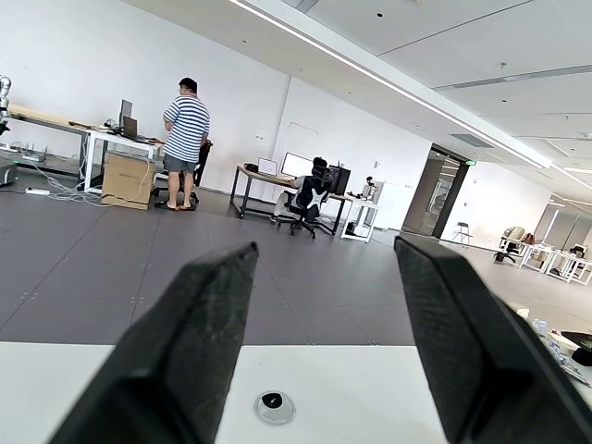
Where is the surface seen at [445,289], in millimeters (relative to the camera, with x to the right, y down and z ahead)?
(31, 12, 65)

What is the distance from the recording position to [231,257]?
0.257 ft

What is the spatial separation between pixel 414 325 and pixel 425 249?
23mm

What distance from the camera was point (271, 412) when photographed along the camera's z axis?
393 mm

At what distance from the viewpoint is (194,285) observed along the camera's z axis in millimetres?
64

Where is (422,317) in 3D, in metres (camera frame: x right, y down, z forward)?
(0.030, 0.022, 0.077)

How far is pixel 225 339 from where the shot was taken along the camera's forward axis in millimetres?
74

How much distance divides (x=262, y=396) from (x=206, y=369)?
40.8 centimetres

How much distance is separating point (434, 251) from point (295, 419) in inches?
16.12

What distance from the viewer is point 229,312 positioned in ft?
0.25

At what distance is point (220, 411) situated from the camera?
0.07 metres

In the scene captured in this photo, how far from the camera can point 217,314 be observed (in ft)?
0.23

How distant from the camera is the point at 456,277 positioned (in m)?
0.07

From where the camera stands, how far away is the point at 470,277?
0.214 feet

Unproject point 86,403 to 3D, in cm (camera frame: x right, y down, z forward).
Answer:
(-3.7, 2.8, 4.6)
